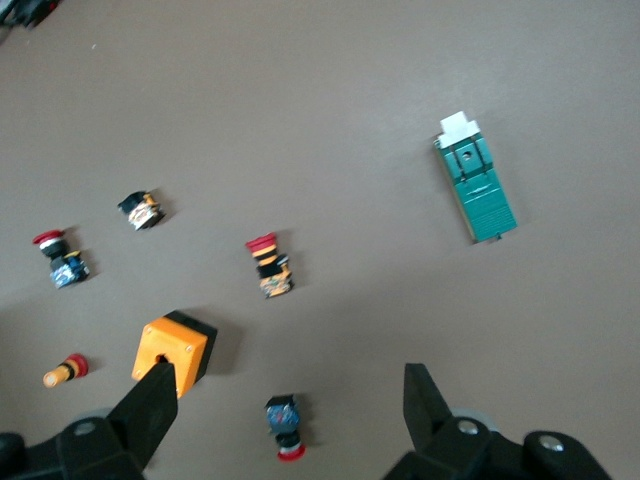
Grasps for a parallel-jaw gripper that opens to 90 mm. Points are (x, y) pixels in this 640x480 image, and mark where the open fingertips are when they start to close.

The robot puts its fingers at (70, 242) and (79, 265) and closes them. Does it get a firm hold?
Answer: No

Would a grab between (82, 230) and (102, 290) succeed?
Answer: No

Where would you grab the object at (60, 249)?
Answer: [[48, 263], [87, 248]]

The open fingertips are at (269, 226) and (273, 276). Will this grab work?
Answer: No

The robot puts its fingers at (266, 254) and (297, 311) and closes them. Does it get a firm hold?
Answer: No

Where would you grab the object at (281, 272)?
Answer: [[255, 268], [297, 256]]

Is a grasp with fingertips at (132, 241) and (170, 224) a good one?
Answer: No

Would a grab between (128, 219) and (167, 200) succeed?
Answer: Yes

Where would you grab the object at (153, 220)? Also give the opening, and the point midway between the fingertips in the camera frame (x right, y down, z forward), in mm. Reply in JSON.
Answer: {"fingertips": [[120, 193], [171, 228]], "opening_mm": 88, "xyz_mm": [-237, -46, 517]}

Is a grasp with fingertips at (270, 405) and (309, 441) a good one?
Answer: No

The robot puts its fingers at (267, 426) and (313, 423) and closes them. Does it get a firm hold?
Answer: Yes

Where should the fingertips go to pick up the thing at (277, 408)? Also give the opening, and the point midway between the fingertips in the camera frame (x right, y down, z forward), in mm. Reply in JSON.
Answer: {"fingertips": [[266, 425], [314, 420]], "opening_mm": 69, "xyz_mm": [-44, 240, 517]}

